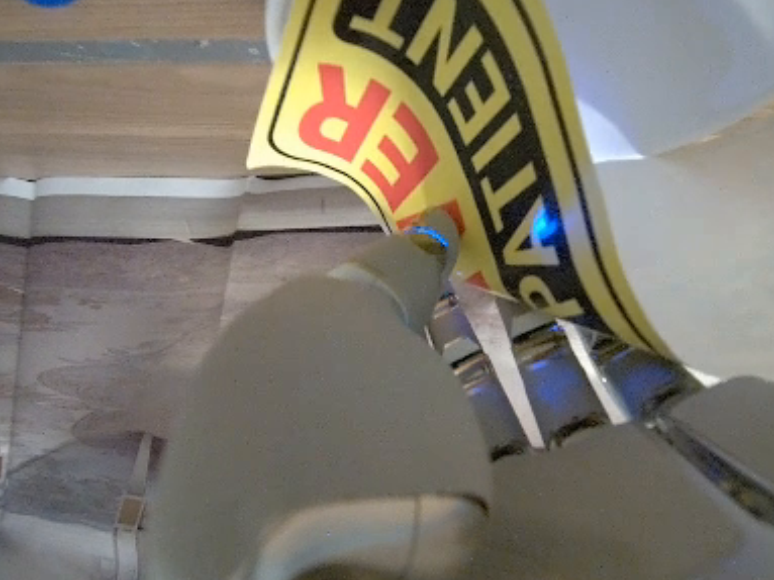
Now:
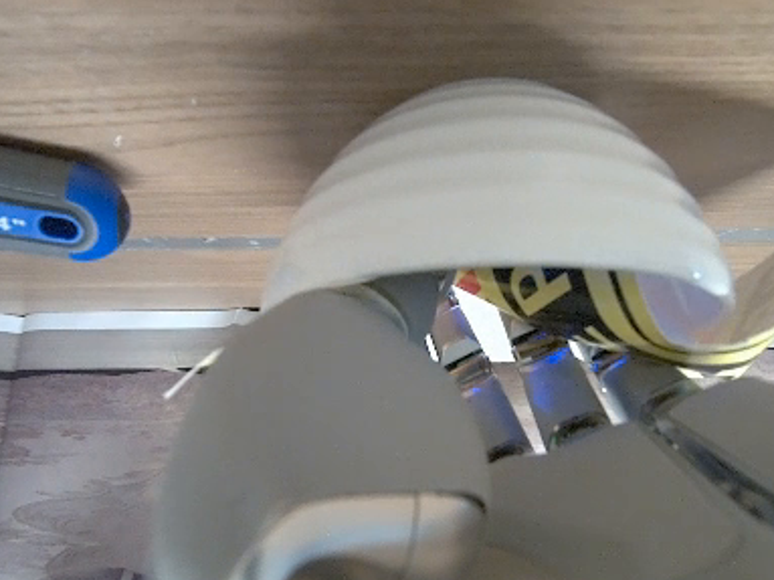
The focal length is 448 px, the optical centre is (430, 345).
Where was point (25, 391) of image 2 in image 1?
[40, 257]
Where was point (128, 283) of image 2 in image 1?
[129, 129]
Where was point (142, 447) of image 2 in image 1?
[157, 318]
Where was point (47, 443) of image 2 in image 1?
[65, 311]
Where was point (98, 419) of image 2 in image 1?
[113, 289]
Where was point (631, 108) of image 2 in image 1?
out of view
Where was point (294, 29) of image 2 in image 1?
out of view
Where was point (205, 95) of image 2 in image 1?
out of view
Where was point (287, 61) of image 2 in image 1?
out of view
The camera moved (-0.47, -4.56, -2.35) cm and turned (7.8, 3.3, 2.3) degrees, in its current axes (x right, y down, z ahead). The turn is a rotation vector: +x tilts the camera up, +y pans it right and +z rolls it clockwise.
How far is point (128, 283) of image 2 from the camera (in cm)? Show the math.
Match in image 1: (129, 129)
Lens distortion: small, but non-square pixels can throw off triangulation
Depth by eye ≈ 35.0 cm
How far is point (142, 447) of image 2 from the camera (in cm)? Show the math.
Match in image 1: (157, 318)
Lens distortion: small, but non-square pixels can throw off triangulation
Depth by eye ≈ 42.4 cm
